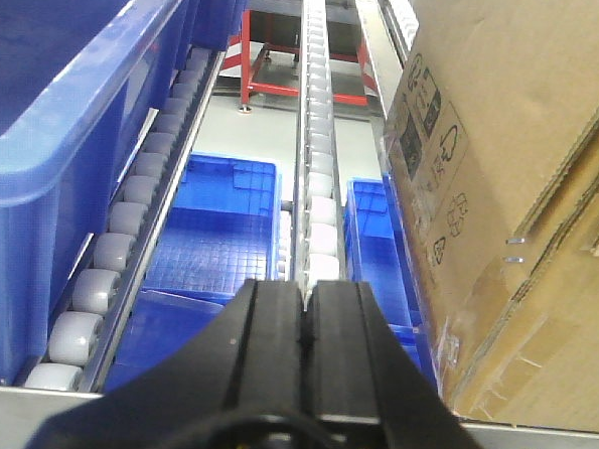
how far the spot at pixel (40, 345) from the spot at pixel (183, 161)
I need it in centimetres. Number only. 23.9
Let me know the depth of the spot at pixel (82, 308). I need it in centimetres. Number only. 32.6
how far between the spot at pixel (333, 442) and the spot at pixel (491, 131)
I need it in centimetres. Number only. 22.4
